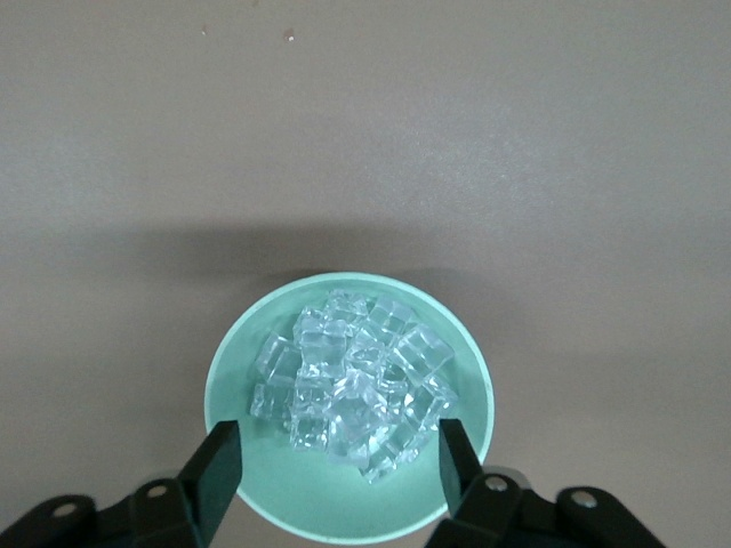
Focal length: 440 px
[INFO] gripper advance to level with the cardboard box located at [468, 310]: not visible
